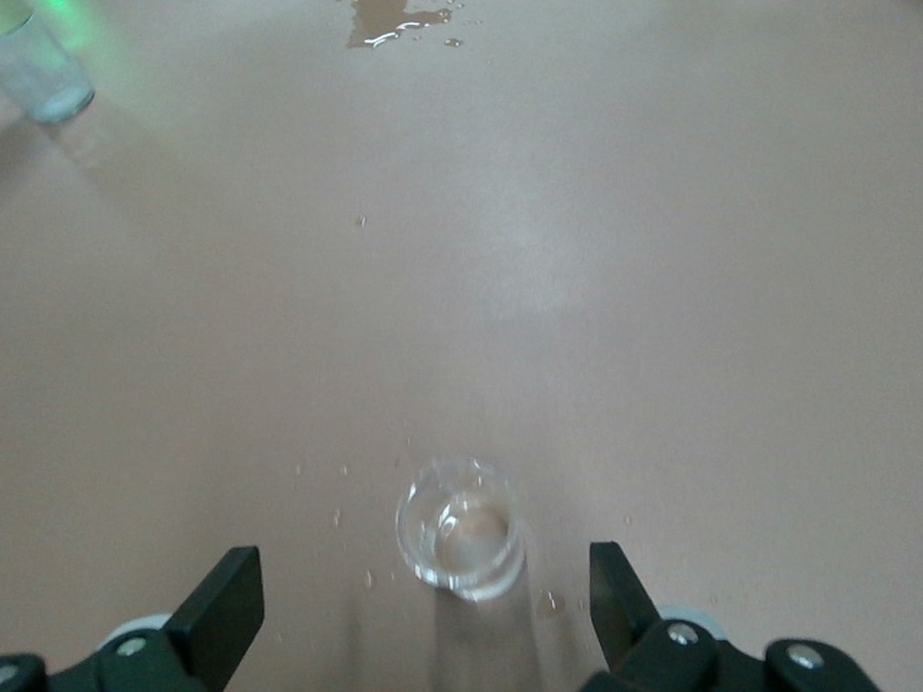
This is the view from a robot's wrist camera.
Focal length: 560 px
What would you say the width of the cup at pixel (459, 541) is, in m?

Approximately 0.06 metres.

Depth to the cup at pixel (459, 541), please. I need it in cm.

About 28 centimetres.

